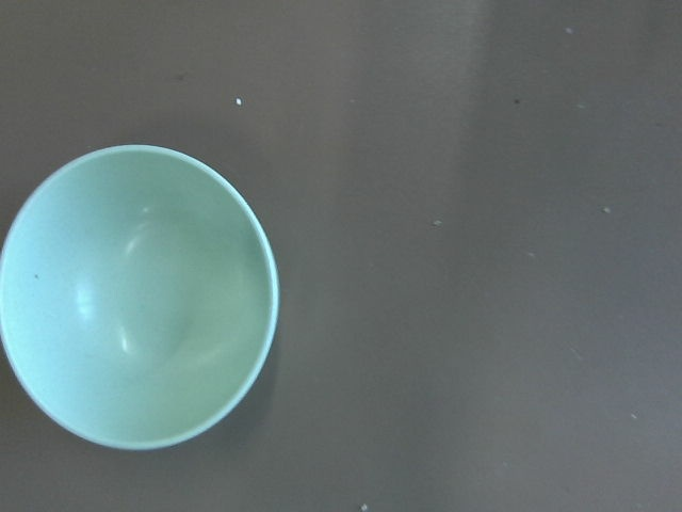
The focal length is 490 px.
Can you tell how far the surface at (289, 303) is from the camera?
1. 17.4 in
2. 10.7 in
2.
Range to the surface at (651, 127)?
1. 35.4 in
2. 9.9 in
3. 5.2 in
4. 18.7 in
2.
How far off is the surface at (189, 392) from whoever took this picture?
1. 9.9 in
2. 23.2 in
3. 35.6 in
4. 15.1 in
1.
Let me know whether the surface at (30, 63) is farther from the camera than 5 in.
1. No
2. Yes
2.
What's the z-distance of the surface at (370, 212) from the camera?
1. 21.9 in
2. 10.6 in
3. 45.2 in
2.
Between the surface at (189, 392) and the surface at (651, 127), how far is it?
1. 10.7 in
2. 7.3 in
1.
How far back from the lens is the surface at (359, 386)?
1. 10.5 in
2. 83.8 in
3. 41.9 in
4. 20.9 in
1.
